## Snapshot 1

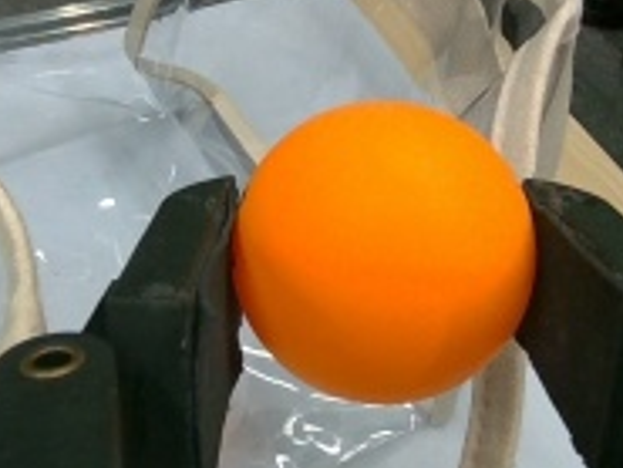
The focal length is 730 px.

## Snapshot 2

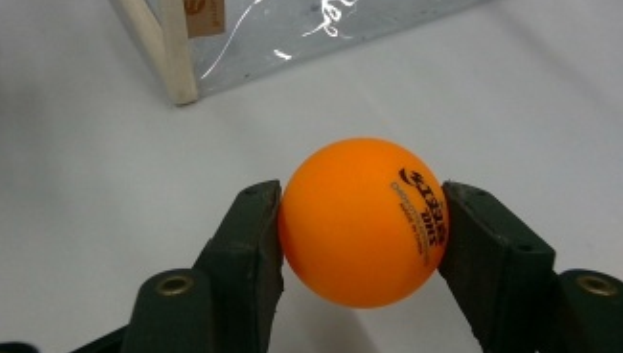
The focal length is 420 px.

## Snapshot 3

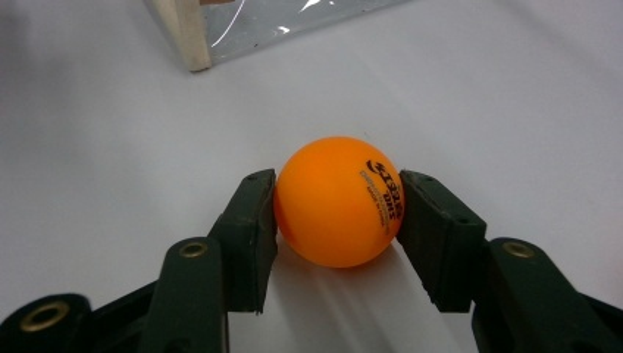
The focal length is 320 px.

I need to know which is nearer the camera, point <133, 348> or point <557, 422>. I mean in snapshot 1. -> Point <133, 348>
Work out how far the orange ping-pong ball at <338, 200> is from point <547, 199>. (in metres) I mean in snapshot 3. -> 0.102 m
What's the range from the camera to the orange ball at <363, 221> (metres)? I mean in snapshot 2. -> 0.069 m
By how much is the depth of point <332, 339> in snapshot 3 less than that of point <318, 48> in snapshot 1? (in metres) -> 0.332 m
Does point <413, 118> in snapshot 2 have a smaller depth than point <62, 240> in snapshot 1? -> Yep
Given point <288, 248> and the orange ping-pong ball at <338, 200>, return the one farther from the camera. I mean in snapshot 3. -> Point <288, 248>
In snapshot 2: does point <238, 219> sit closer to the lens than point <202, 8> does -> Yep
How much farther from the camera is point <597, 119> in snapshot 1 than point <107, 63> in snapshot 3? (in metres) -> 1.200 m
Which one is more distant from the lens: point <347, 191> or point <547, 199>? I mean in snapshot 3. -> Point <547, 199>
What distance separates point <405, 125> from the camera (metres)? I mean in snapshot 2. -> 0.184 m
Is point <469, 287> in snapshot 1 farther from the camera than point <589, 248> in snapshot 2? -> Nope
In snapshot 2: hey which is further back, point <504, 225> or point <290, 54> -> Point <290, 54>
